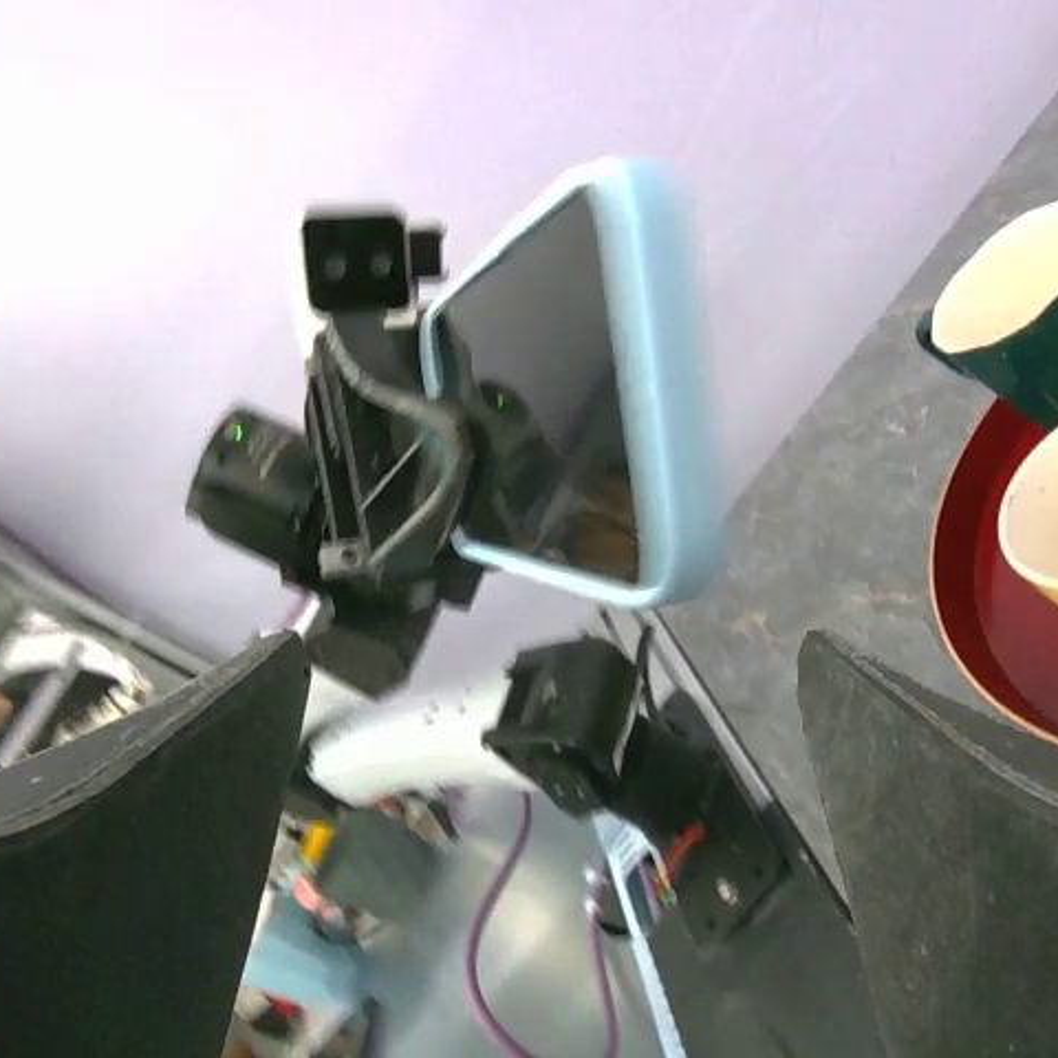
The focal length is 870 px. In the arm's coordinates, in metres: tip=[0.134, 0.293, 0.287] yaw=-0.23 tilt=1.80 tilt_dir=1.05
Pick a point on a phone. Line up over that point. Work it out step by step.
Phone: pixel (600, 270)
Spot straight below the gripper: right of the picture
Offset right in the picture ≈ 0.052 m, ignoring height (the point only appears left of the landing spot because of the viewpoint)
Offset up in the picture ≈ 0.018 m
Picture right, in the arm's axes = (cos(yaw), sin(yaw)) = (cos(-0.23), sin(-0.23)) = (0.974, -0.228)
Picture up, in the arm's axes = (-sin(yaw), cos(yaw)) = (0.228, 0.974)
Move = offset right × picture right + offset up × picture up = 0.052 × (0.974, -0.228) + 0.018 × (0.228, 0.974) = (0.055, 0.006) m
Goal = tip + move = (0.134, 0.293) + (0.055, 0.006) = (0.189, 0.299) m
Distance to move = √(0.055² + 0.006²) = 0.055 m
Lined up to begin with (within 0.02 m)? 0.055 ≥ 0.02, so no
